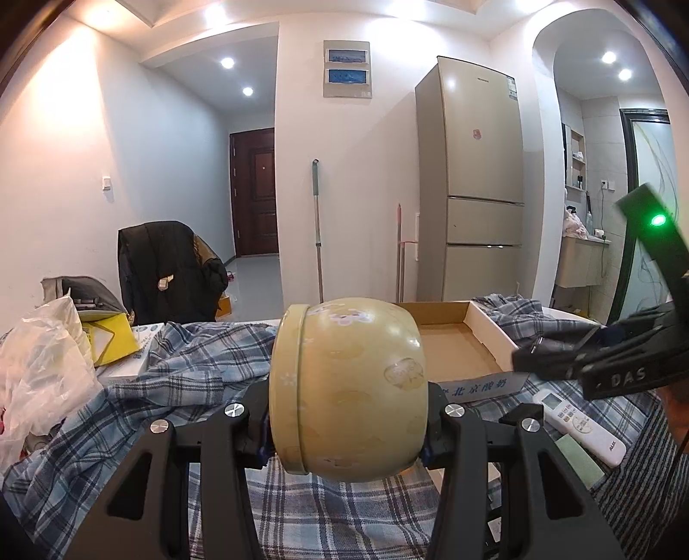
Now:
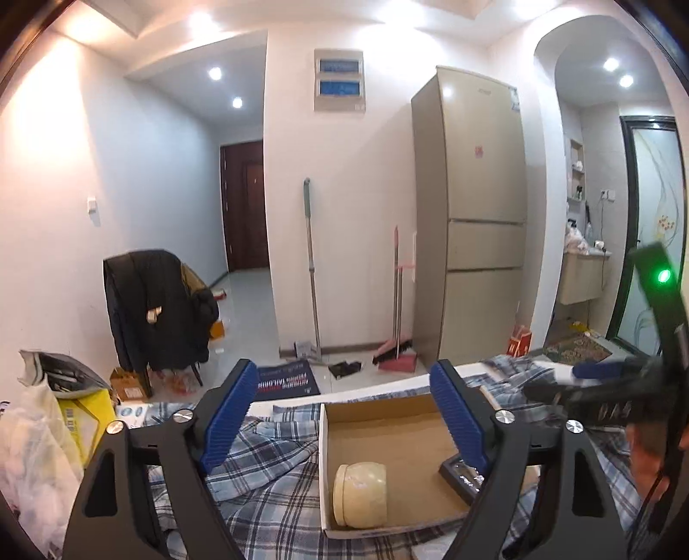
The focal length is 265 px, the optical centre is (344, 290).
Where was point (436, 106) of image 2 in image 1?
[437, 93]
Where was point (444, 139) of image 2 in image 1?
[444, 122]
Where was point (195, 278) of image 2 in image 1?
[207, 248]
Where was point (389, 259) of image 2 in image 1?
[392, 236]
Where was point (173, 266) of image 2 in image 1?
[186, 237]
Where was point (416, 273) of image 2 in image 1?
[419, 252]
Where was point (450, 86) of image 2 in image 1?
[450, 75]
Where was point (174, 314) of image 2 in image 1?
[185, 282]
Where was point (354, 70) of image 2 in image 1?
[361, 60]
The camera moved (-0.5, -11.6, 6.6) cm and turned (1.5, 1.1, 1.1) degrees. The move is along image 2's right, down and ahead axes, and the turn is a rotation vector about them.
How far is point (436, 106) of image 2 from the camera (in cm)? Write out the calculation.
Match in image 1: (437, 93)
Lens distortion: too large to triangulate
Depth ≈ 102.4 cm
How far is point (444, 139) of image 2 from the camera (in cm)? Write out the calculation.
Match in image 1: (444, 122)
Lens distortion: too large to triangulate
Depth ≈ 104.2 cm
